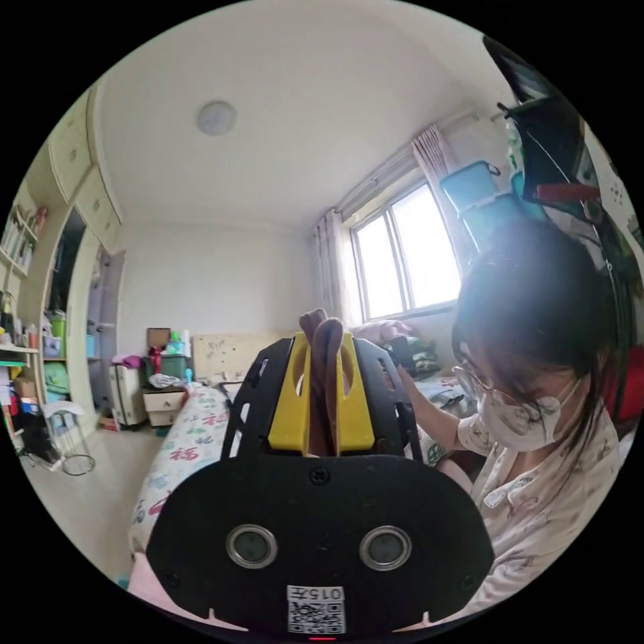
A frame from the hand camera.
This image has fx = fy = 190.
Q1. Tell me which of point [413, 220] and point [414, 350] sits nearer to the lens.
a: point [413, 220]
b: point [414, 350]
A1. b: point [414, 350]

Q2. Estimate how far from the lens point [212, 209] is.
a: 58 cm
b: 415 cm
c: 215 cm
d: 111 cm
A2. c: 215 cm

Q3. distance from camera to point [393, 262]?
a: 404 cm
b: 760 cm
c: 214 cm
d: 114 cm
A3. c: 214 cm

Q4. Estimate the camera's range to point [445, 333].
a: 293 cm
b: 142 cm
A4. b: 142 cm

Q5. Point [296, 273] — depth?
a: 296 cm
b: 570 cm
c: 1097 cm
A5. a: 296 cm

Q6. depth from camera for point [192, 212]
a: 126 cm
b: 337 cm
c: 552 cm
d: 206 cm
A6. d: 206 cm

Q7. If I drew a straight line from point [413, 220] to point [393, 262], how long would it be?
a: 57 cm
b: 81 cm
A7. a: 57 cm

